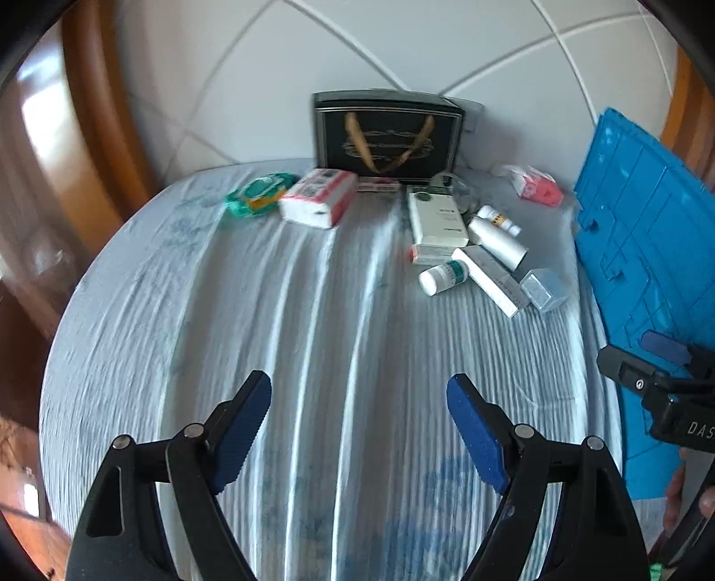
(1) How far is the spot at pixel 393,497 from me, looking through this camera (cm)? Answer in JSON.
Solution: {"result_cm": 21.4}
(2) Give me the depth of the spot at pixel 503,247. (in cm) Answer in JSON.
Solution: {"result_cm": 36.7}
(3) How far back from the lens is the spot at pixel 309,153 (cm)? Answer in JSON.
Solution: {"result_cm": 58.9}
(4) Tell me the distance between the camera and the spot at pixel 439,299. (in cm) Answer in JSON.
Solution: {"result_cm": 34.9}
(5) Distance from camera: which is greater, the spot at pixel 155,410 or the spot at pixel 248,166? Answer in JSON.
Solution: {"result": "spot at pixel 248,166"}
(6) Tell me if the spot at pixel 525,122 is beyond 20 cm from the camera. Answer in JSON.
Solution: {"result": true}
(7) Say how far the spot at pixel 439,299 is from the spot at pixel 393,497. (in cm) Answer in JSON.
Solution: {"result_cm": 24.5}
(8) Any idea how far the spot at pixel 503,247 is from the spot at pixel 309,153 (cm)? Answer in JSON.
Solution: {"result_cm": 48.6}
